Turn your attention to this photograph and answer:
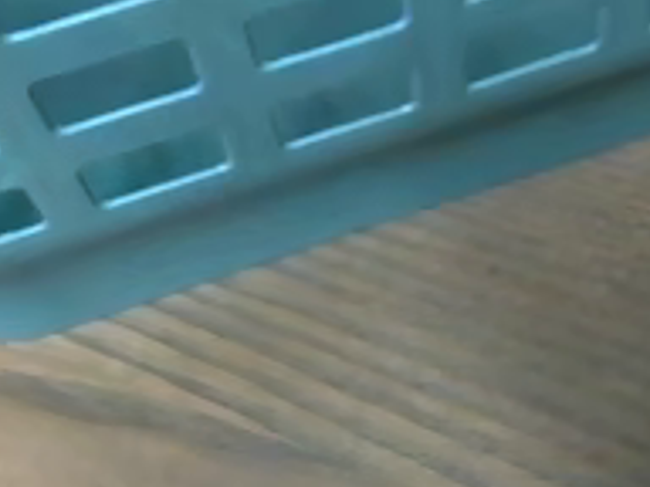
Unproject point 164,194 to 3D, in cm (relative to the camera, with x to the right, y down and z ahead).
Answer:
(-2.9, -0.8, 20.5)

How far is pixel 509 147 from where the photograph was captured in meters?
0.235

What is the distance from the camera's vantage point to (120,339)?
0.798 ft

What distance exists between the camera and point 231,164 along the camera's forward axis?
0.203 meters

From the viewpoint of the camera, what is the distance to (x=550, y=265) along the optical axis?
23.6cm

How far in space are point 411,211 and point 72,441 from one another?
89 millimetres

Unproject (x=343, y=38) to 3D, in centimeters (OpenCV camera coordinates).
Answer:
(0.3, -3.5, 20.0)

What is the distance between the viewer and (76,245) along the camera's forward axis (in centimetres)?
21.3

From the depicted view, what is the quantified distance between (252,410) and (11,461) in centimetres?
5.2

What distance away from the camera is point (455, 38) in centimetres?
19.1

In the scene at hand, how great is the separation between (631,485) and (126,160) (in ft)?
0.364

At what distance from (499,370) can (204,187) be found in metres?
0.070

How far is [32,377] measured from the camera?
24.1cm

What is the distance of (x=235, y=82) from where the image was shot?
0.185 m

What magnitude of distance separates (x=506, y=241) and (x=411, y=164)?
30mm

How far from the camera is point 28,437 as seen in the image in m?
0.232

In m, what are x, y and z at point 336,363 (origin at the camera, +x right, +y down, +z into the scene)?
(0.003, 0.025, 0.230)
